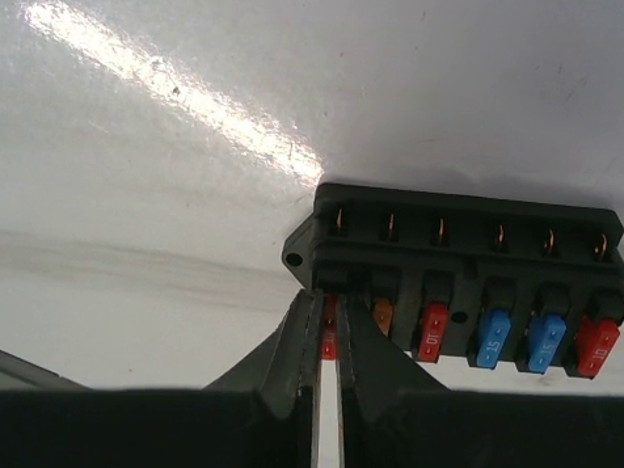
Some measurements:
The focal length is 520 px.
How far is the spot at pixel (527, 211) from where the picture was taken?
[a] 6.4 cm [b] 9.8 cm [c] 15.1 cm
c
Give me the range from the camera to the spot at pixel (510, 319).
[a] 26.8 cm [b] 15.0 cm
b
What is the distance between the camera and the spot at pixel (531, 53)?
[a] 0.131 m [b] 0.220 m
a
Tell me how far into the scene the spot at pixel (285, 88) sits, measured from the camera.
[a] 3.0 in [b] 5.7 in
b
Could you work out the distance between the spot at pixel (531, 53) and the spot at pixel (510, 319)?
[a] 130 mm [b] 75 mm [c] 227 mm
b
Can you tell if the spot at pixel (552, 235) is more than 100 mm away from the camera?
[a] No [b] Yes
b
